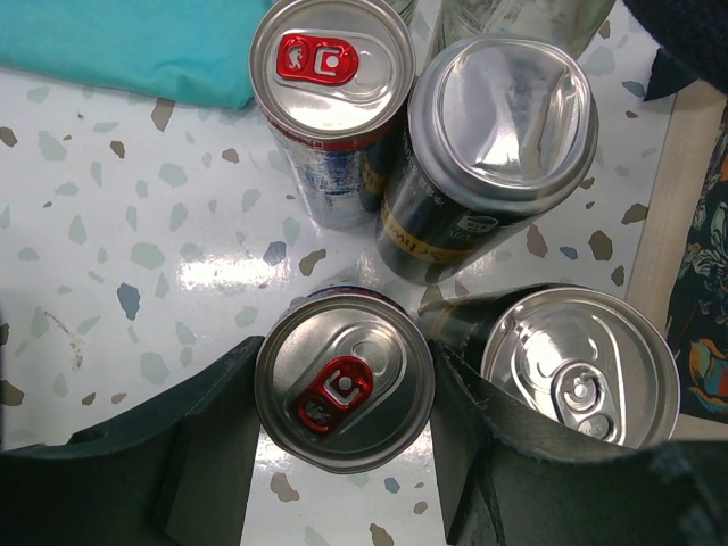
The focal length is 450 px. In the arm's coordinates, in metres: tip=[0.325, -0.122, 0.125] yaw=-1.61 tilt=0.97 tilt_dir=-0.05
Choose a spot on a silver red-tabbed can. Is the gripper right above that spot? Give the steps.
Silver red-tabbed can: at (341, 393)
Going straight down, the gripper lands at: (346, 349)
Error right in the image ≈ -0.001 m
Error up in the image ≈ -0.011 m
Image right, in the arm's axes = (cos(yaw), sin(yaw)) = (cos(-1.61), sin(-1.61)) = (-0.039, -0.999)
Image up, in the arm's axes = (-sin(yaw), cos(yaw)) = (0.999, -0.039)
Move = error right * image right + error up * image up = -0.001 * (-0.039, -0.999) + (-0.011) * (0.999, -0.039) = (-0.011, 0.001) m
Goal = tip + move = (0.325, -0.122) + (-0.011, 0.001) = (0.314, -0.121) m
Length of the move = sqrt((-0.011)^2 + 0.001^2) = 0.011 m
Lined up (within 0.02 m)? 0.011 < 0.02, so yes
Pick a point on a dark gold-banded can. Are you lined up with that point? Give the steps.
Dark gold-banded can: at (501, 114)
Going straight down, the gripper lands at: (346, 349)
Error right in the image ≈ 0.042 m
Error up in the image ≈ 0.064 m
Image right, in the arm's axes = (cos(yaw), sin(yaw)) = (cos(-1.61), sin(-1.61)) = (-0.039, -0.999)
Image up, in the arm's axes = (-sin(yaw), cos(yaw)) = (0.999, -0.039)
Move = error right * image right + error up * image up = 0.042 * (-0.039, -0.999) + 0.064 * (0.999, -0.039) = (0.062, -0.044) m
Goal = tip + move = (0.325, -0.122) + (0.062, -0.044) = (0.387, -0.166) m
Length of the move = sqrt(0.062^2 + (-0.044)^2) = 0.076 m
Lined up (within 0.02 m)? 0.076 >= 0.02, so no
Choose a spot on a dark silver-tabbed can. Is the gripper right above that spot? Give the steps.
Dark silver-tabbed can: at (575, 381)
Going straight down, the gripper lands at: (346, 349)
Error right in the image ≈ 0.060 m
Error up in the image ≈ -0.008 m
Image right, in the arm's axes = (cos(yaw), sin(yaw)) = (cos(-1.61), sin(-1.61)) = (-0.039, -0.999)
Image up, in the arm's axes = (-sin(yaw), cos(yaw)) = (0.999, -0.039)
Move = error right * image right + error up * image up = 0.060 * (-0.039, -0.999) + (-0.008) * (0.999, -0.039) = (-0.010, -0.060) m
Goal = tip + move = (0.325, -0.122) + (-0.010, -0.060) = (0.315, -0.182) m
Length of the move = sqrt((-0.010)^2 + (-0.060)^2) = 0.061 m
Lined up (within 0.02 m)? 0.061 >= 0.02, so no
